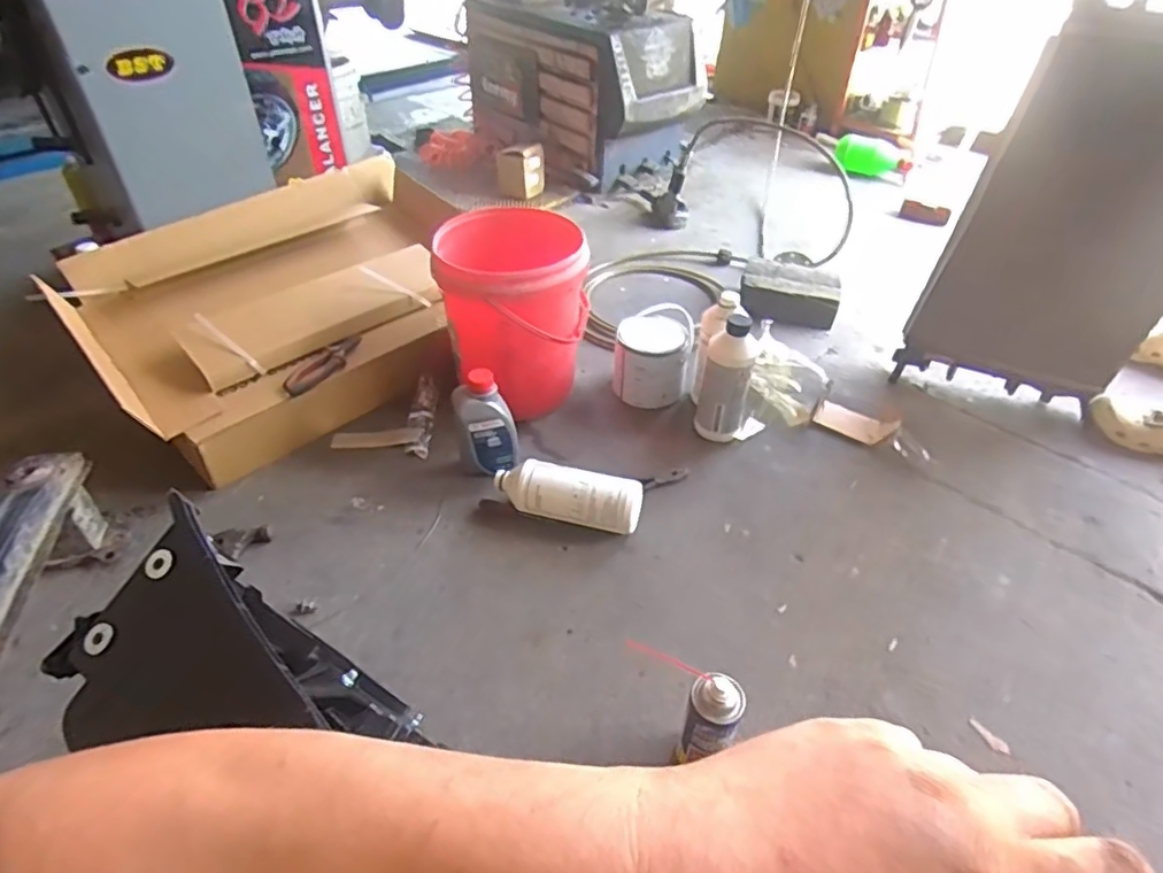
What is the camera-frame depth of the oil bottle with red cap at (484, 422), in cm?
110.8
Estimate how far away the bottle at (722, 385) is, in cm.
120.1
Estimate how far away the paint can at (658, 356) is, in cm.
132.3
